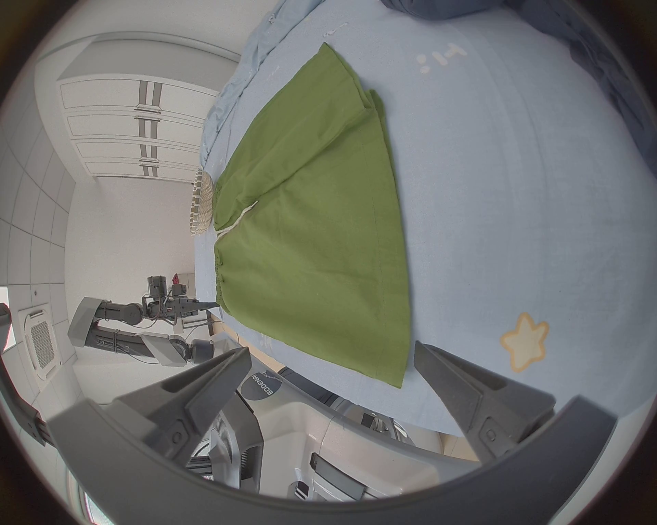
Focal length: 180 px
**Question:** What's the camera's distance to the spot at pixel x=202, y=319? Measure in meters.
**Answer:** about 2.851 m

**Question:** How far does the spot at pixel x=348, y=230 lie from the point of view of this shot? Measure in meters.
**Answer:** about 0.160 m

**Question:** Compare the spot at pixel x=384, y=161 with the spot at pixel x=465, y=335: which one is closer to the camera?
**Answer:** the spot at pixel x=465, y=335

**Question:** How far is the spot at pixel x=370, y=240 from the spot at pixel x=384, y=161? Measure in meters.
**Answer:** about 0.068 m

**Question:** Given 0.33 m, is the spot at pixel x=370, y=240 nearer the camera than that? Reply YES or NO.
**Answer:** YES

